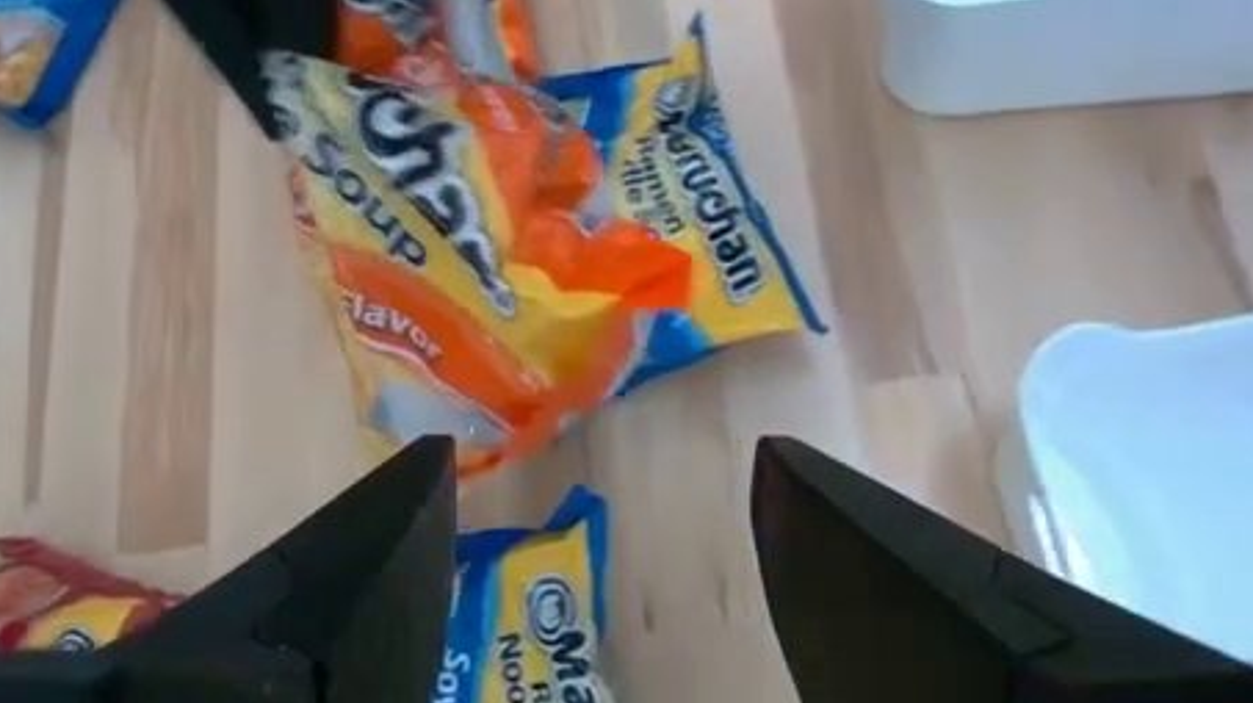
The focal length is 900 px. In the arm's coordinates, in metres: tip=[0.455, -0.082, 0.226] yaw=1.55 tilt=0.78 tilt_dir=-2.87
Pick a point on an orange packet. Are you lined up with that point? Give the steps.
Orange packet: pixel (457, 261)
Spot straight below the gripper: (735, 608)
Error right in the picture: about -0.025 m
Error up in the picture: about 0.035 m
Picture right, in the arm's axes = (cos(yaw), sin(yaw)) = (cos(1.55), sin(1.55)) = (0.021, 1.000)
Picture up, in the arm's axes = (-sin(yaw), cos(yaw)) = (-1.000, 0.021)
Move = error right * picture right + error up * picture up = -0.025 * (0.021, 1.000) + 0.035 * (-1.000, 0.021) = (-0.036, -0.024) m
Goal = tip + move = (0.455, -0.082) + (-0.036, -0.024) = (0.419, -0.106) m
Length of the move = sqrt((-0.036)^2 + (-0.024)^2) = 0.043 m
Lined up (within 0.02 m)? 0.043 >= 0.02, so no
